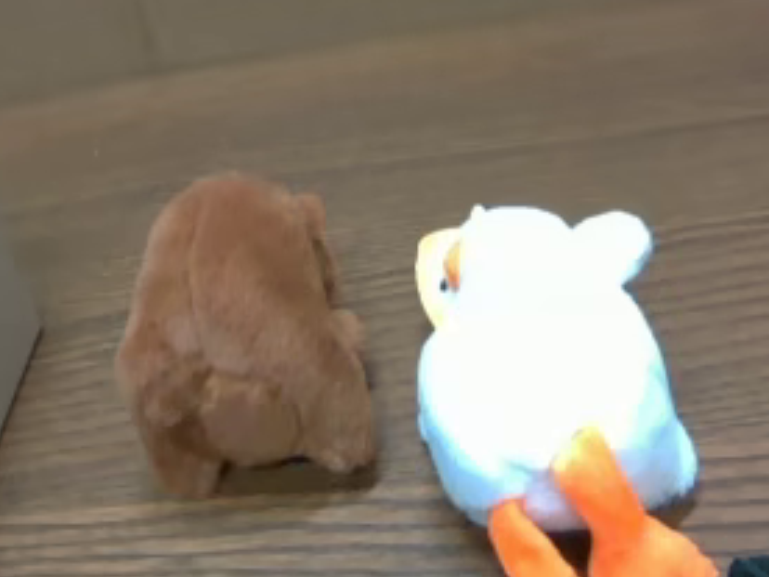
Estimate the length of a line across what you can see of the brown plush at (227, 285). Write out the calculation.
True size ≈ 9.5 cm
Edge pixels: (209, 180), (258, 463)
Size in the image = sqrt((258 - 209)^2 + (463 - 180)^2) = 287 px
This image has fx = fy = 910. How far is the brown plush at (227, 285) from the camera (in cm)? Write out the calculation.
Distance from the camera = focal length * true size / size in the image = 910 * 9.5 / 287 = 30.1 cm
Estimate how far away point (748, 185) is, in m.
0.405
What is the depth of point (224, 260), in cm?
28.6
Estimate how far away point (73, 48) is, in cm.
61.9
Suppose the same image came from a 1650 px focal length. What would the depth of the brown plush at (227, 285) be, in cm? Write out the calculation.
Distance from the camera = focal length * true size / size in the image = 1650 * 9.5 / 287 = 54.6 cm
